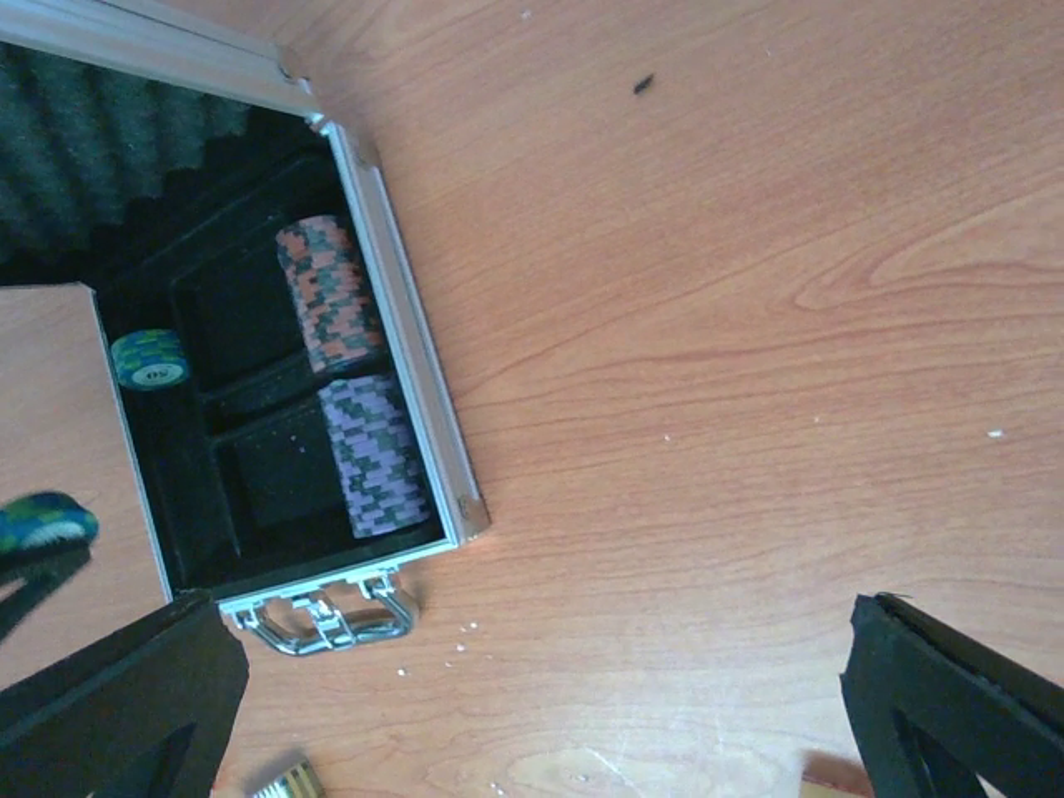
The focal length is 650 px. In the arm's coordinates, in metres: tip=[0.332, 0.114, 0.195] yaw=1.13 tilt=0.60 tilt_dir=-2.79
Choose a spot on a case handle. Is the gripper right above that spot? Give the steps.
Case handle: pixel (341, 632)
Going straight down, the gripper lands at: (743, 467)
Error right in the picture ≈ -0.197 m
Error up in the picture ≈ -0.098 m
Picture right, in the arm's axes = (cos(yaw), sin(yaw)) = (cos(1.13), sin(1.13)) = (0.427, 0.904)
Picture up, in the arm's axes = (-sin(yaw), cos(yaw)) = (-0.904, 0.427)
Move = error right * picture right + error up * picture up = -0.197 * (0.427, 0.904) + (-0.098) * (-0.904, 0.427) = (0.004, -0.220) m
Goal = tip + move = (0.332, 0.114) + (0.004, -0.220) = (0.336, -0.106) m
Distance to move = sqrt(0.004^2 + (-0.220)^2) = 0.220 m
Lined up (within 0.02 m)? 0.220 >= 0.02, so no
